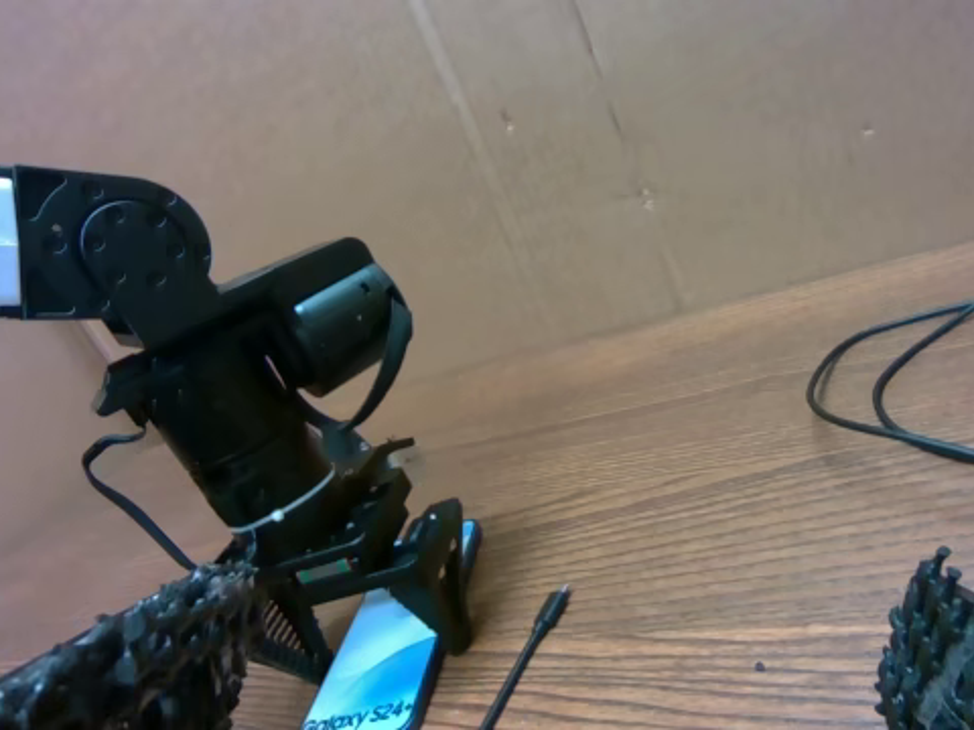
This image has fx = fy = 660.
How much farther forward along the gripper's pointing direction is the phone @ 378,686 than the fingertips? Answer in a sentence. The phone @ 378,686 lies ahead of the gripper tips, along the gripper axis, by 165 millimetres.
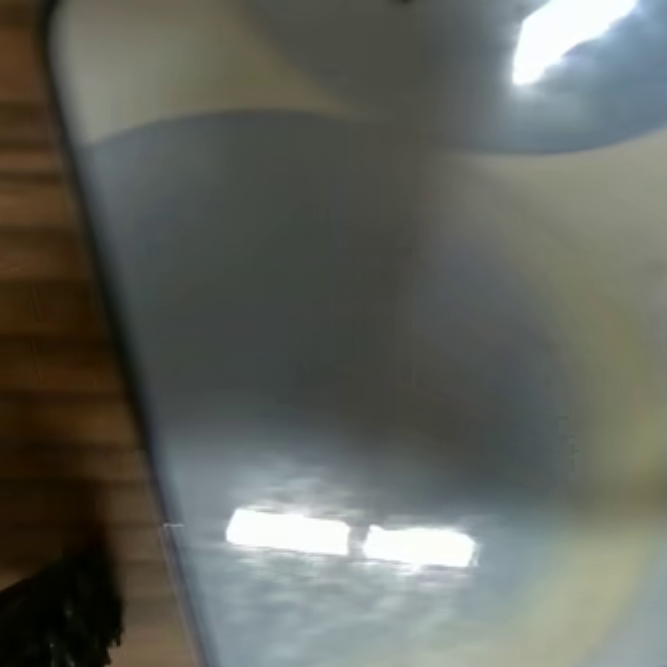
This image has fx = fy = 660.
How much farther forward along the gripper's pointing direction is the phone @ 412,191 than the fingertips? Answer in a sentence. The phone @ 412,191 lies ahead of the gripper tips, along the gripper axis, by 8 millimetres.
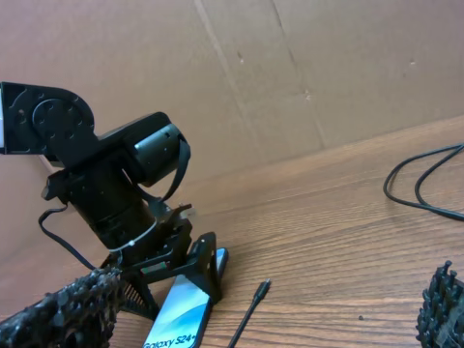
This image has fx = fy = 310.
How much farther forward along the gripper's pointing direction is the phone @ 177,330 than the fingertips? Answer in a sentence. The phone @ 177,330 lies ahead of the gripper tips, along the gripper axis, by 168 millimetres.
